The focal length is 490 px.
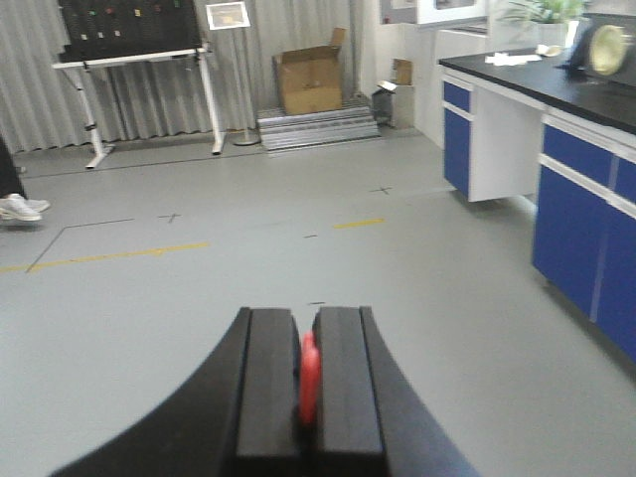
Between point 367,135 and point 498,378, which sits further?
point 367,135

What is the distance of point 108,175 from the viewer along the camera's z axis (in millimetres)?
3772

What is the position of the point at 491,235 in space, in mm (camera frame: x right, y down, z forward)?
(867, 83, 2288)

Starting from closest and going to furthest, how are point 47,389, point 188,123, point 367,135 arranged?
point 47,389 → point 367,135 → point 188,123

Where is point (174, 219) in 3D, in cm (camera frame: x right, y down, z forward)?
(-76.4, 1.1, 286.8)

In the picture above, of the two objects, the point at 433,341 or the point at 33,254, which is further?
the point at 33,254

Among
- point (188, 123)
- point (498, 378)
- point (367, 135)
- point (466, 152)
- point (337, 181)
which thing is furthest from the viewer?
point (188, 123)

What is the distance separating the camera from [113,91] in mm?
4418

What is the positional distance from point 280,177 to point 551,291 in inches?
76.48

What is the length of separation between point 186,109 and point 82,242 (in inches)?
84.74

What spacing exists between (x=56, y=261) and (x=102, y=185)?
1.186 meters

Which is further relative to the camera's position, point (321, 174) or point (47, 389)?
point (321, 174)

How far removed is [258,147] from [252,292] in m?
2.215

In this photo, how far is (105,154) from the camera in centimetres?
430.5

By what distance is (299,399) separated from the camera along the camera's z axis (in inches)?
3.40

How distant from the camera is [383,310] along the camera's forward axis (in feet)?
6.040

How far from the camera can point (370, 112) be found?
412.1 cm

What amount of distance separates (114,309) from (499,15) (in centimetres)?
232.3

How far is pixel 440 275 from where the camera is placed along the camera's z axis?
2.023 m

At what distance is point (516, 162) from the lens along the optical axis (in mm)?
2403

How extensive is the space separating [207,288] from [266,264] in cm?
29.4

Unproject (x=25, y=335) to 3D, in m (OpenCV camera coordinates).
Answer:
(-1.097, 0.464, 1.941)

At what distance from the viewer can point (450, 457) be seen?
7.2 centimetres
